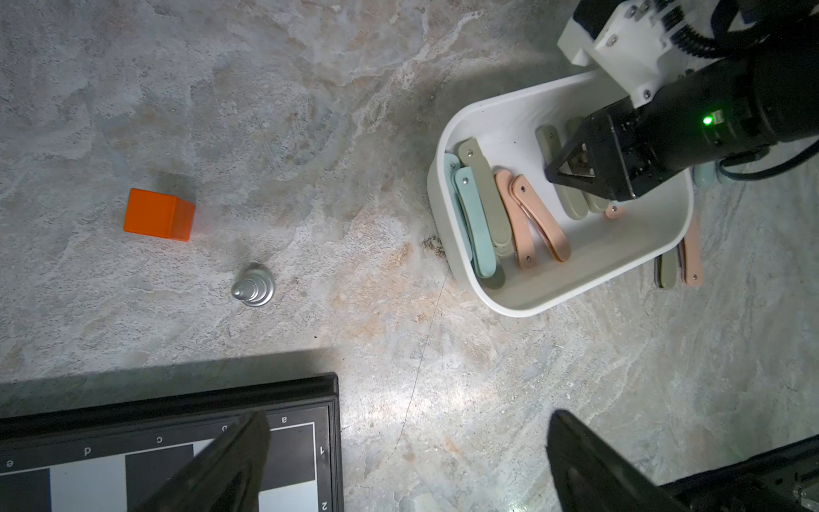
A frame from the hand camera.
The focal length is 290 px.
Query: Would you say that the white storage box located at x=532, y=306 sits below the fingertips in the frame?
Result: No.
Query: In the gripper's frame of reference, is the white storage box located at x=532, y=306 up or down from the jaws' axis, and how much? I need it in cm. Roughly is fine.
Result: Down 5 centimeters.
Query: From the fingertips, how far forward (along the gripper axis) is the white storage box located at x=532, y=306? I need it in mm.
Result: Around 128 millimeters.
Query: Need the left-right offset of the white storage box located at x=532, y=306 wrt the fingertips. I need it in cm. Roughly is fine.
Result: Right 10 centimeters.
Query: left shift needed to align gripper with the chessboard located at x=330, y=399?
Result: Yes.
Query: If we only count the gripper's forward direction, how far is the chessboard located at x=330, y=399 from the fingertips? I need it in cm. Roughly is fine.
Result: Around 9 centimeters.
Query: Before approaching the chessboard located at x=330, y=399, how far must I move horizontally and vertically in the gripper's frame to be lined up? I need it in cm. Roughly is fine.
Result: Left 6 centimeters, down 10 centimeters.
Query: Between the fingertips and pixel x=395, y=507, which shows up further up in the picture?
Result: The fingertips.
